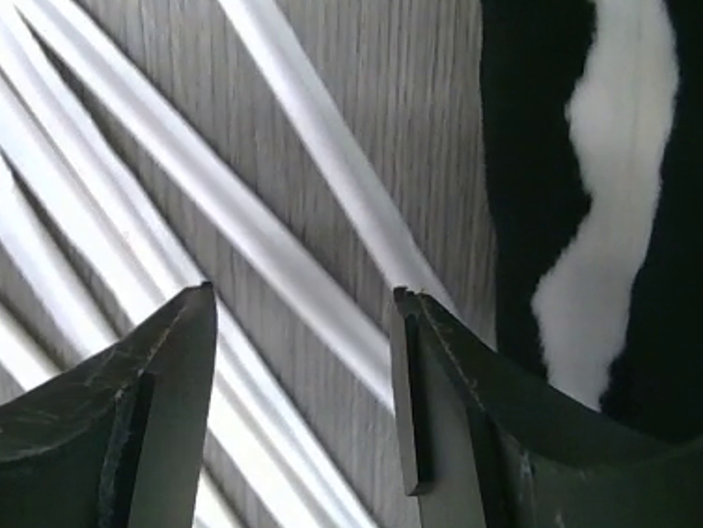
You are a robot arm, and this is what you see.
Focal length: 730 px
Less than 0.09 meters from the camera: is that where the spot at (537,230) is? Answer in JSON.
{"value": false}
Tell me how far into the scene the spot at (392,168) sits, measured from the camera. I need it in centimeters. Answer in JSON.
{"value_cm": 18.7}
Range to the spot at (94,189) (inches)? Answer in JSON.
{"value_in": 7.3}
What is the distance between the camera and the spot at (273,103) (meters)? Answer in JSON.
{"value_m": 0.181}
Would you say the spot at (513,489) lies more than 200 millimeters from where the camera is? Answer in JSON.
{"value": false}
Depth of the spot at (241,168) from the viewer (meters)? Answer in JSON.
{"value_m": 0.187}
